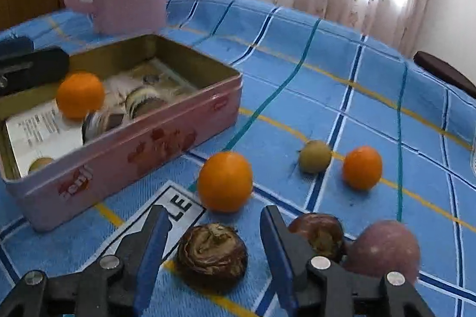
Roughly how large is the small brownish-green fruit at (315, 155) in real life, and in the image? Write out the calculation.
Actual span ≈ 2.6 cm
Opposite edges: (312, 174), (318, 140)
Span in pixels = √((318 − 312)² + (174 − 140)²) = 35 px
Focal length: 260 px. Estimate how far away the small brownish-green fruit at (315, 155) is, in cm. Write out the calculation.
Depth = focal length × actual span / span in pixels = 260 × 2.6 / 35 = 19.3 cm
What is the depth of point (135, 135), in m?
0.160
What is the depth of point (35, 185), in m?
0.120
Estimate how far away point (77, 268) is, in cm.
12.5
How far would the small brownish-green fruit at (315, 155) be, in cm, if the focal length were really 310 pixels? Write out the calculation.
Depth = focal length × actual span / span in pixels = 310 × 2.6 / 35 = 23.0 cm
